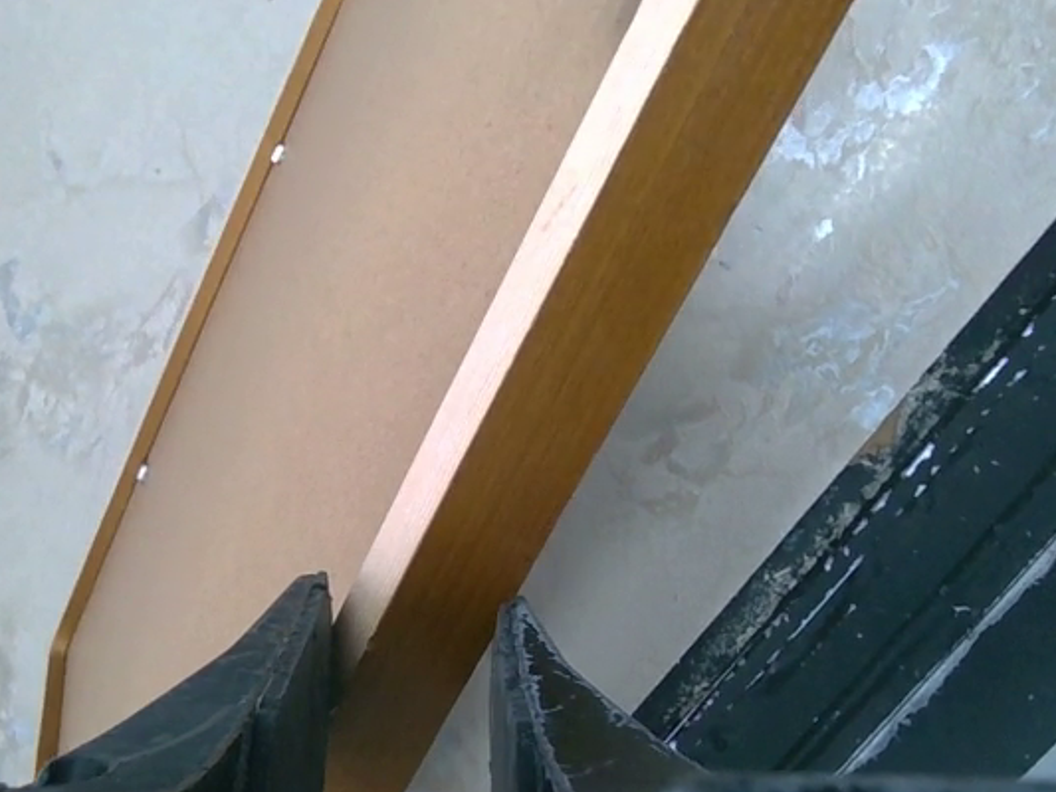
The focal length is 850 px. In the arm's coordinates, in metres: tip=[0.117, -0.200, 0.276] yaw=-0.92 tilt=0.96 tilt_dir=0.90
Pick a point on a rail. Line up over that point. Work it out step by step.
Rail: at (561, 335)
Where the gripper would land: (417, 600)
Error right in the picture: about 0.032 m
Error up in the picture: about 0.039 m
Picture right, in the arm's axes = (cos(yaw), sin(yaw)) = (cos(-0.92), sin(-0.92)) = (0.606, -0.796)
Picture up, in the arm's axes = (-sin(yaw), cos(yaw)) = (0.796, 0.606)
Move = error right * picture right + error up * picture up = 0.032 * (0.606, -0.796) + 0.039 * (0.796, 0.606) = (0.050, -0.002) m
Goal = tip + move = (0.117, -0.200) + (0.050, -0.002) = (0.167, -0.202) m
Length of the move = sqrt(0.050^2 + (-0.002)^2) = 0.050 m
Lined up before the move (within 0.02 m)? 0.050 >= 0.02, so no
